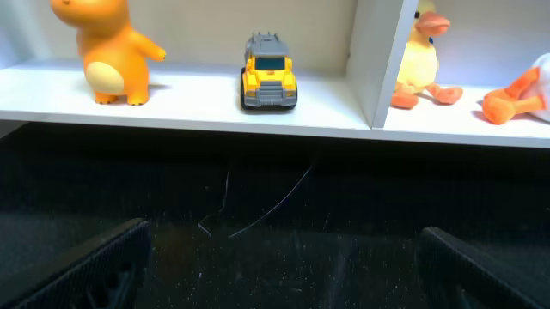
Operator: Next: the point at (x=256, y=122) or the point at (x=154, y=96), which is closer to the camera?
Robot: The point at (x=256, y=122).
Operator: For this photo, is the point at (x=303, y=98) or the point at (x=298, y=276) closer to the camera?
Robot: The point at (x=298, y=276).
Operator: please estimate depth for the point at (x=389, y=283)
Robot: 240 millimeters.
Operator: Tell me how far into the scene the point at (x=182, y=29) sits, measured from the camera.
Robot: 427 millimeters.
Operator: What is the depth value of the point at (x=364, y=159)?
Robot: 397 millimeters.
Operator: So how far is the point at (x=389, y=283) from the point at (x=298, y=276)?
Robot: 79 millimeters.
